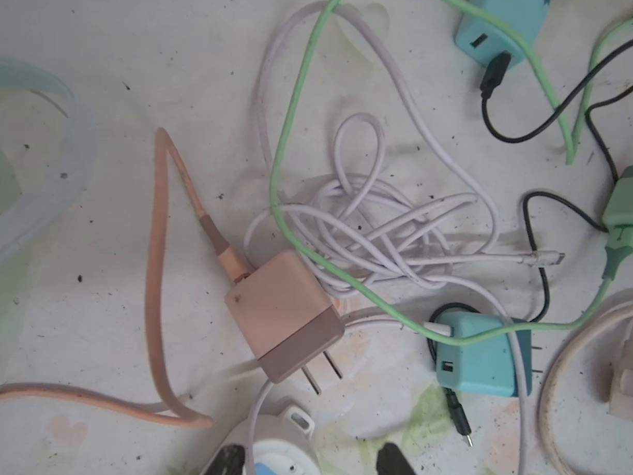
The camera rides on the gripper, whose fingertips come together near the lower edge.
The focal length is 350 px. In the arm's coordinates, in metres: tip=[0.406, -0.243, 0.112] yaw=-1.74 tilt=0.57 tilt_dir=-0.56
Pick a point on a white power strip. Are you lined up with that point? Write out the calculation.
White power strip: at (283, 451)
Going straight down, the gripper lands at: (267, 387)
Error right in the picture ≈ 0.005 m
Error up in the picture ≈ -0.024 m
Picture right, in the arm's axes = (cos(yaw), sin(yaw)) = (cos(-1.74), sin(-1.74)) = (-0.168, -0.986)
Picture up, in the arm's axes = (-sin(yaw), cos(yaw)) = (0.986, -0.168)
Move = error right × picture right + error up × picture up = 0.005 × (-0.168, -0.986) + (-0.024) × (0.986, -0.168) = (-0.025, -0.001) m
Goal = tip + move = (0.406, -0.243) + (-0.025, -0.001) = (0.381, -0.244) m
Distance to move = √((-0.025)² + (-0.001)²) = 0.025 m
Lined up (within 0.02 m)? 0.025 ≥ 0.02, so no
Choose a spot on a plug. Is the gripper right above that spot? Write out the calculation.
Plug: at (631, 388)
Going straight down, the gripper lands at: (267, 387)
Error right in the picture ≈ 0.229 m
Error up in the picture ≈ -0.014 m
Picture right, in the arm's axes = (cos(yaw), sin(yaw)) = (cos(-1.74), sin(-1.74)) = (-0.168, -0.986)
Picture up, in the arm's axes = (-sin(yaw), cos(yaw)) = (0.986, -0.168)
Move = error right × picture right + error up × picture up = 0.229 × (-0.168, -0.986) + (-0.014) × (0.986, -0.168) = (-0.052, -0.223) m
Goal = tip + move = (0.406, -0.243) + (-0.052, -0.223) = (0.354, -0.466) m
Distance to move = √((-0.052)² + (-0.223)²) = 0.229 m
Lined up (within 0.02 m)? 0.229 ≥ 0.02, so no
